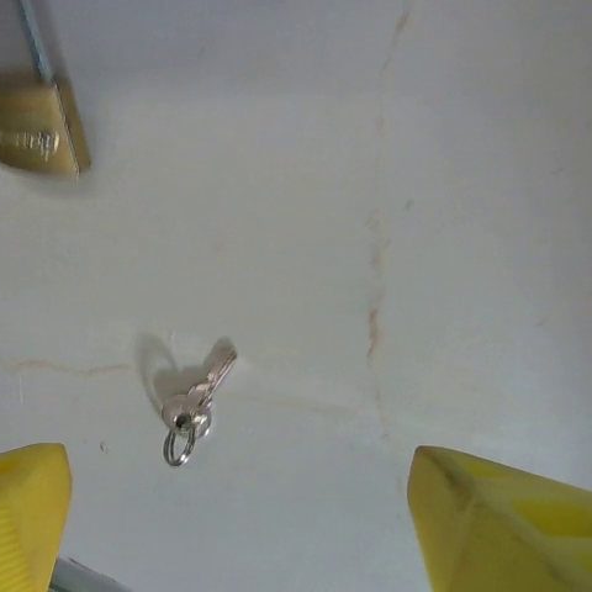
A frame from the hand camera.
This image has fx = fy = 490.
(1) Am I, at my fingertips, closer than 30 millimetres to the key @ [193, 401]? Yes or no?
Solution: no
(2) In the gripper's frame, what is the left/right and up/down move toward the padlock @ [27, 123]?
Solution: Aligning the claw with the padlock @ [27, 123] in the gripper's own frame takes 58 millimetres left and 55 millimetres up.
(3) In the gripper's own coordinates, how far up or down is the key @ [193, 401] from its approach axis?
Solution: The gripper's vertical error to the key @ [193, 401], expressed in its own frame, is 26 millimetres down.
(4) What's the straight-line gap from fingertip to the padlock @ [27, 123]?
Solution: The fingertips are 106 millimetres from the padlock @ [27, 123].
